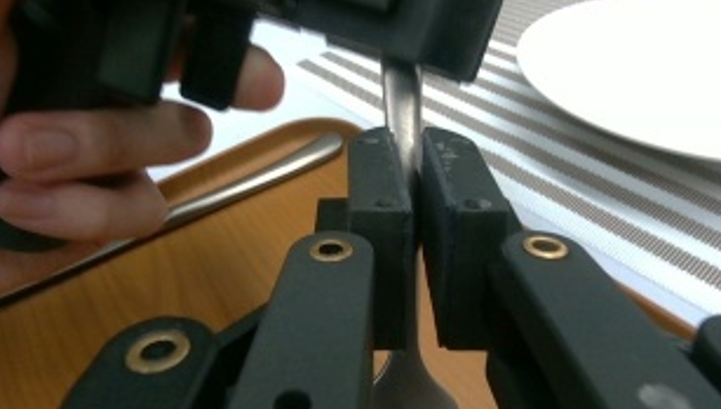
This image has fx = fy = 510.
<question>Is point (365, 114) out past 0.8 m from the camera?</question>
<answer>Nope.</answer>
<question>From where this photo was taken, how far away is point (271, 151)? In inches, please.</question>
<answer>12 in.</answer>
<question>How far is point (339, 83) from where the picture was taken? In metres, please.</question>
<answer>0.37 m.</answer>
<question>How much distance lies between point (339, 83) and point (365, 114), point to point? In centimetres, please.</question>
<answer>5 cm.</answer>
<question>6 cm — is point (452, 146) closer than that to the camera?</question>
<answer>Nope.</answer>
